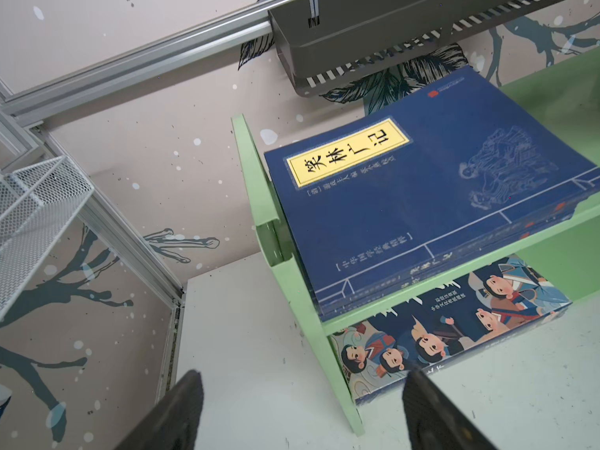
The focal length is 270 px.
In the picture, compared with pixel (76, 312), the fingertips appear lower.
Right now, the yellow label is 16.0 cm from the gripper tips.
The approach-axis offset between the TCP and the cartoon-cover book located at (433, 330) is 14.1 cm.
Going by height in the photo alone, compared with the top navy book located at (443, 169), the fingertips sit lower.
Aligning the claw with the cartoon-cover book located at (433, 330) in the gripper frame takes 14.0 cm right and 12.5 cm down.
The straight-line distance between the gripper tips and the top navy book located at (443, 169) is 15.9 cm.
